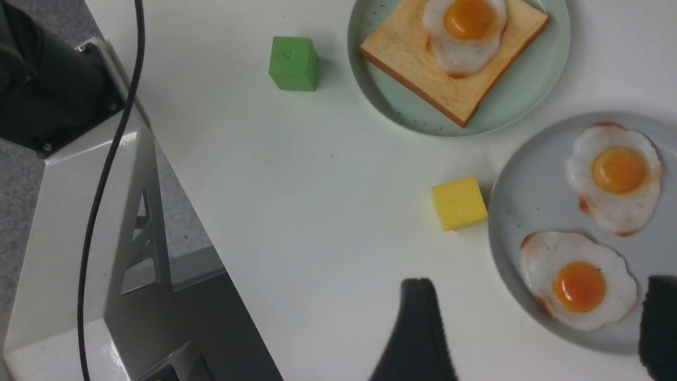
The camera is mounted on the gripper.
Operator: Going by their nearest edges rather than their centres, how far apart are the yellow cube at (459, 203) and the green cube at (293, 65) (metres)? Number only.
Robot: 0.143
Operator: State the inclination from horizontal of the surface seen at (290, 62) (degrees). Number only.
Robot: 3
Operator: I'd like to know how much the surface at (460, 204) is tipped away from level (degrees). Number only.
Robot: 1
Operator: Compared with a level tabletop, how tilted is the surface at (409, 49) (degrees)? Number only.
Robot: 3
